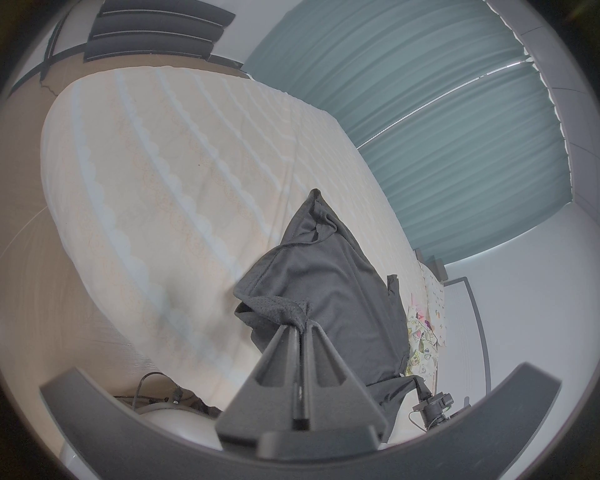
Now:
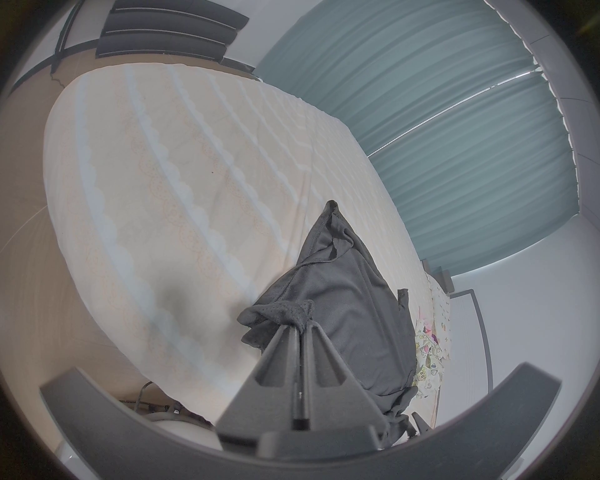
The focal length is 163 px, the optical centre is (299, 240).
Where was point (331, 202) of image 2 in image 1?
[315, 191]
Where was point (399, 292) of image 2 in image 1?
[389, 277]
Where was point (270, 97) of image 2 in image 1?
[255, 93]
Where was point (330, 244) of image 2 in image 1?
[313, 229]
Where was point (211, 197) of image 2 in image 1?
[198, 186]
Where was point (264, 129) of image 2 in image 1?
[248, 124]
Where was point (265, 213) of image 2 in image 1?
[248, 200]
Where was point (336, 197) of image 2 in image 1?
[320, 186]
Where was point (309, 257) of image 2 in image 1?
[291, 240]
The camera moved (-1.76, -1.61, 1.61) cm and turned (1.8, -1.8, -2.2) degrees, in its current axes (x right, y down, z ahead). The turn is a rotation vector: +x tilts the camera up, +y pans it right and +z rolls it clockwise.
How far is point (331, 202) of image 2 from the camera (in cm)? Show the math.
Match in image 1: (315, 191)
Lens distortion: small
Without the rotation = (315, 191) rotated by (-1.8, 1.8, 2.2) degrees = (322, 197)
Shift in x = 322 - 331 = -9 px, too small to triangulate
Estimated depth ~ 32.3 cm
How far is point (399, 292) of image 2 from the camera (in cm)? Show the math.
Match in image 1: (389, 277)
Lens distortion: too large to triangulate
Estimated depth ~ 47.2 cm
